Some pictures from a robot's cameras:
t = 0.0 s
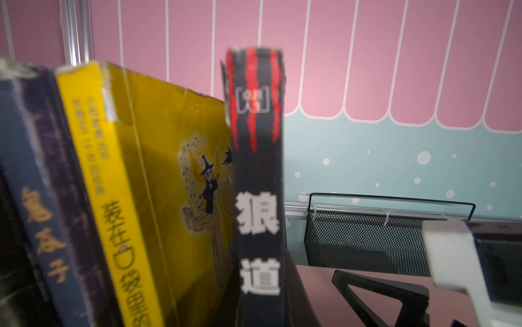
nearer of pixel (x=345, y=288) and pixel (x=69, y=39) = pixel (x=345, y=288)
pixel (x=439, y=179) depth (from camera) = 44.4 cm
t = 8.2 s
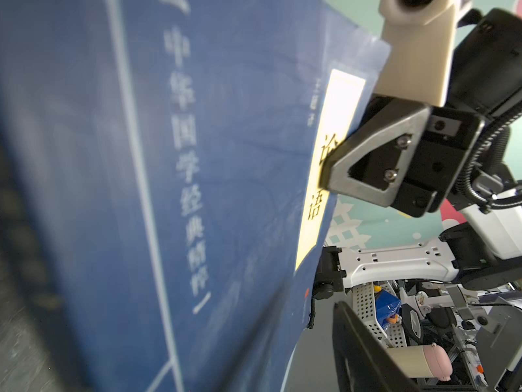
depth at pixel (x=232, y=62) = 4.6 cm
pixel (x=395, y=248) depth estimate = 43.5 cm
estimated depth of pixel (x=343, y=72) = 8.4 cm
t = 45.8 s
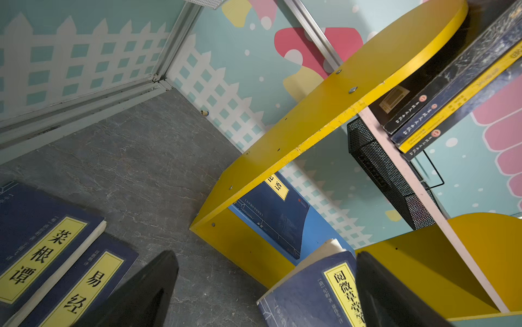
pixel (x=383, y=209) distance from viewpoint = 76.7 cm
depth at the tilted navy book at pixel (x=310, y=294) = 22.5 cm
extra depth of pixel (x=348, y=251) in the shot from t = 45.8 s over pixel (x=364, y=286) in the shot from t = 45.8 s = 14.9 cm
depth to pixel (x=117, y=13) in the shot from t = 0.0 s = 40.5 cm
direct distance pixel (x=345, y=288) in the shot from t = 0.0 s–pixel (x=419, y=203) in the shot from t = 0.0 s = 38.5 cm
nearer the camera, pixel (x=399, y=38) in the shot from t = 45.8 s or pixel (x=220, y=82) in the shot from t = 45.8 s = pixel (x=399, y=38) in the shot from t = 45.8 s
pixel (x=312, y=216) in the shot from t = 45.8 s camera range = 54.2 cm
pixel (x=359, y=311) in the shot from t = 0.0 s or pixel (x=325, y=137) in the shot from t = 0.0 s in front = pixel (x=359, y=311) in the shot from t = 0.0 s
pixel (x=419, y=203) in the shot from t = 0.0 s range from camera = 44.3 cm
